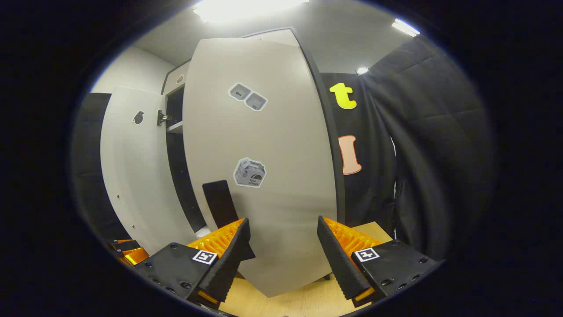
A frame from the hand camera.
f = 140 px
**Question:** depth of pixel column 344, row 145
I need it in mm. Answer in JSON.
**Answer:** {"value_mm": 959}

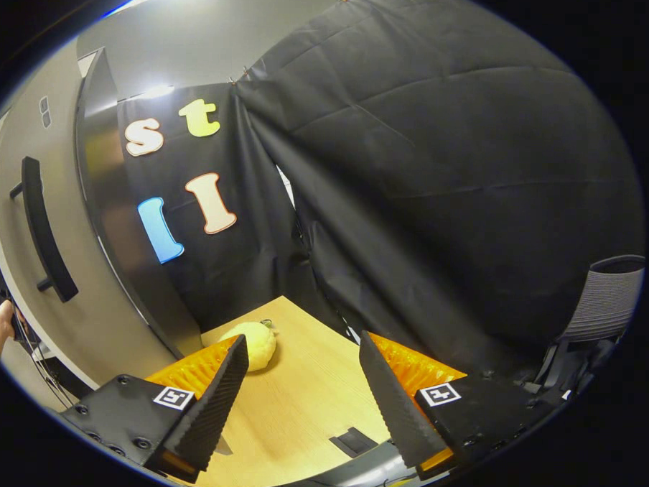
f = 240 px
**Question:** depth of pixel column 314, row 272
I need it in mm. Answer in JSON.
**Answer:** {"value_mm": 1076}

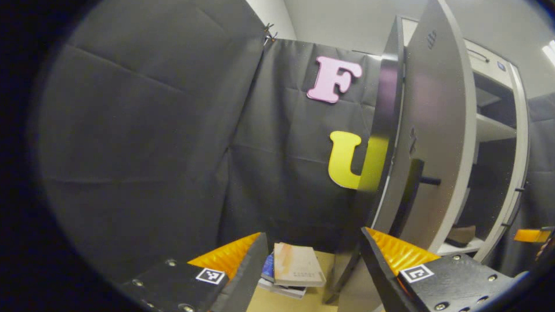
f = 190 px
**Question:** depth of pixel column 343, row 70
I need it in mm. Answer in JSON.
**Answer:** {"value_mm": 1019}

